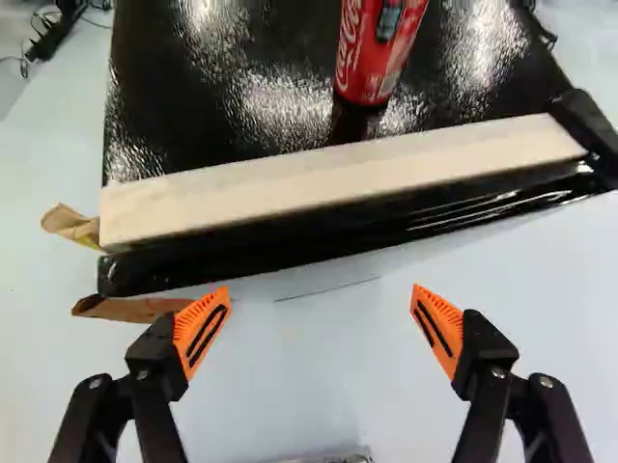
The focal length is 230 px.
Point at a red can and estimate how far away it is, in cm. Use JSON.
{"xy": [379, 29], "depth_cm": 15.5}
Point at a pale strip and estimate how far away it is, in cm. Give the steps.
Location: (224, 195)
Opposite edges: (100, 218), (562, 129)
Size in pixels = √((562 − 100)² + (218 − 129)²) = 470 px
Real size ≈ 42.0 cm
Depth = focal length × real size / size in pixels = 230 × 42.0 / 470 = 20.6 cm
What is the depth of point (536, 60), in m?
0.244
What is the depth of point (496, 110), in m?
0.223
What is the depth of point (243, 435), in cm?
81.1
